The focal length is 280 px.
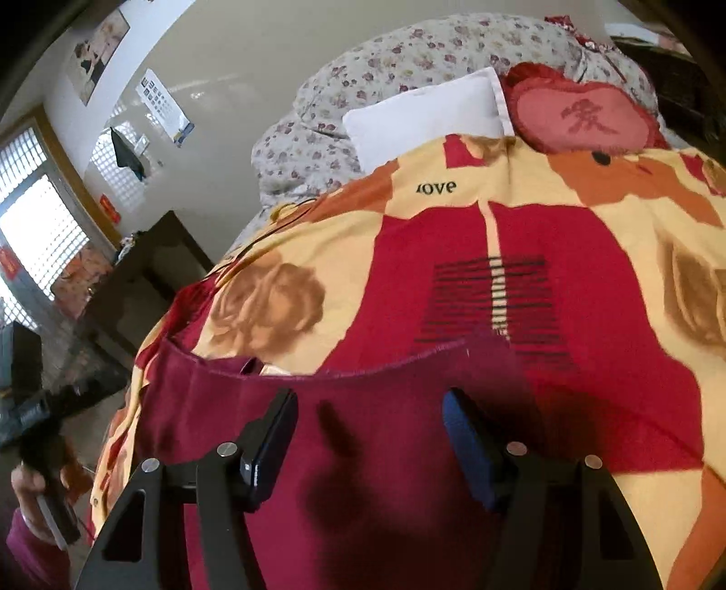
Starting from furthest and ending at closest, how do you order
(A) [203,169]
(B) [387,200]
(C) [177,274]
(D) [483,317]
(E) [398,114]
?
1. (C) [177,274]
2. (A) [203,169]
3. (E) [398,114]
4. (B) [387,200]
5. (D) [483,317]

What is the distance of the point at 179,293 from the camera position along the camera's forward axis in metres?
0.497

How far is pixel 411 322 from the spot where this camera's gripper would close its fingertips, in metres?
0.121

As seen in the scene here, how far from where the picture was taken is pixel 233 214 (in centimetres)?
133.9

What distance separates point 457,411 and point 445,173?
325mm

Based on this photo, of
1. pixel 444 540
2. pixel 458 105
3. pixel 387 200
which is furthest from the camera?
pixel 458 105

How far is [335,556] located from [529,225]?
0.298 metres

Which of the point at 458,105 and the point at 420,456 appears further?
the point at 458,105

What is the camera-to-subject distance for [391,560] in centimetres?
8.6

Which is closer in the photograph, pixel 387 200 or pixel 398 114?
pixel 387 200

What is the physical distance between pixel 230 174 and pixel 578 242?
1448mm

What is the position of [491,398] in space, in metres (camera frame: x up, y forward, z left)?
(-0.033, 0.111, -0.056)

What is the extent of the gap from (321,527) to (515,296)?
8.23 inches

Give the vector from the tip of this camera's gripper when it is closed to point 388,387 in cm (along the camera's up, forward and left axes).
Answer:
(0.5, 0.5, -1.0)

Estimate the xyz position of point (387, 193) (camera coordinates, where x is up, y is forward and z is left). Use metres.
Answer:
(0.172, 0.345, -0.030)

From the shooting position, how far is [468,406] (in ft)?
0.308

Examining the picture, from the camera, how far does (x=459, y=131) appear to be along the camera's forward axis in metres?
0.475

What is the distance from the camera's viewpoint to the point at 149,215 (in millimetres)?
1392

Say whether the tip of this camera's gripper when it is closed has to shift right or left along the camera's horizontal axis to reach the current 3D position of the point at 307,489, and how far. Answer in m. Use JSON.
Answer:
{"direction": "left", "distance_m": 0.029}

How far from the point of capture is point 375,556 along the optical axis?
0.291ft

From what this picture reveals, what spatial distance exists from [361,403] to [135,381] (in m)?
0.473

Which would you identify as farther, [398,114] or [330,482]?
[398,114]

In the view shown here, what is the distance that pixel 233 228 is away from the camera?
141.6 centimetres

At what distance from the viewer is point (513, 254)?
223 mm

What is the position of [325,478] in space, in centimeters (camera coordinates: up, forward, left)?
(-7.5, 11.9, 1.9)

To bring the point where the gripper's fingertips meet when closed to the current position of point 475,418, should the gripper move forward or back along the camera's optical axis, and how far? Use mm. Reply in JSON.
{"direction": "back", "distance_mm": 42}

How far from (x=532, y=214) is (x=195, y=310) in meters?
0.579
